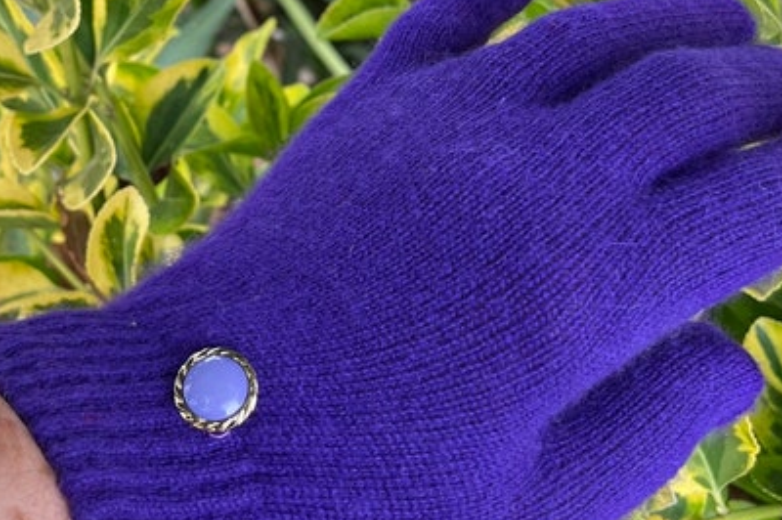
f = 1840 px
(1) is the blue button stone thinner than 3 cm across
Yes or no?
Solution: yes
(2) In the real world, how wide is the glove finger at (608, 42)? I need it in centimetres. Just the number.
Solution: 1.7
